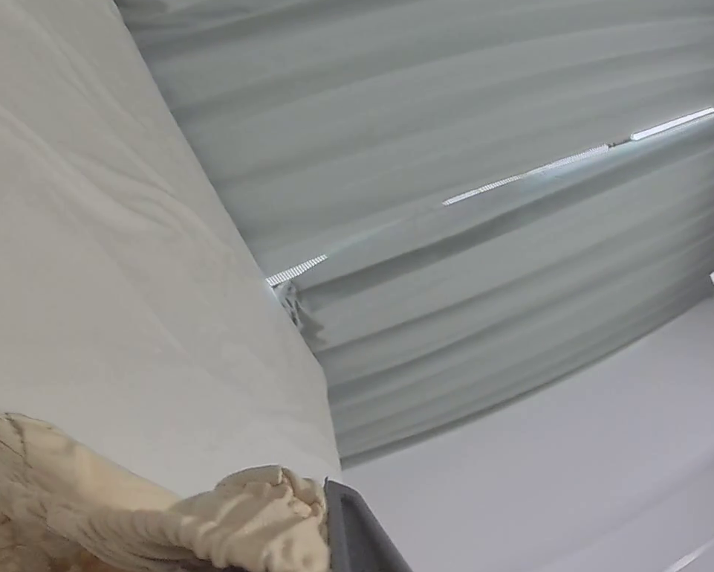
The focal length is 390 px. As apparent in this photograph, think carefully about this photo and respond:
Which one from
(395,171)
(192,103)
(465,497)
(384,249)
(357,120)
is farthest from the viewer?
(465,497)

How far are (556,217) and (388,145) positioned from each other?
754mm

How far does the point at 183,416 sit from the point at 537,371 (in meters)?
2.00

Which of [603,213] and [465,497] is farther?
[465,497]

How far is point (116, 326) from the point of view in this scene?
1.328 feet

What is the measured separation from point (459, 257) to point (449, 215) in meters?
0.17

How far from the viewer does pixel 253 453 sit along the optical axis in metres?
0.65

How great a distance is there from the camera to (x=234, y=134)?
104.8cm

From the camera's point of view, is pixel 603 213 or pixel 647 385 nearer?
pixel 603 213

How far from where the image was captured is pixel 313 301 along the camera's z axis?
1462 mm

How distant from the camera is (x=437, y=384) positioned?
1.89 meters

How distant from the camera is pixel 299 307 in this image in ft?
4.79

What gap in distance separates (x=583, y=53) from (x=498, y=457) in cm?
193.2

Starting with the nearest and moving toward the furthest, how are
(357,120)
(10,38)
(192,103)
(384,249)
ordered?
(10,38)
(192,103)
(357,120)
(384,249)

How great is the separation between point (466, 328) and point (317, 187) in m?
0.95

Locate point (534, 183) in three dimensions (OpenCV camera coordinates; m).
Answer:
(0.664, -0.377, 1.361)

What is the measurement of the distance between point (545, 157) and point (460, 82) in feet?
1.48

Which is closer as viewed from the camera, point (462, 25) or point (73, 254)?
point (73, 254)

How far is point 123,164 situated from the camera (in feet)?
1.84

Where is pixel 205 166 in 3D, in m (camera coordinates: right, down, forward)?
(-0.453, -0.365, 1.083)

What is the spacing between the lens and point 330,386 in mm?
1786

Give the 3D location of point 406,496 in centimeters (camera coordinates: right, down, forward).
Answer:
(29.3, 115.8, 197.9)

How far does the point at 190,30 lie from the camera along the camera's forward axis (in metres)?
0.86
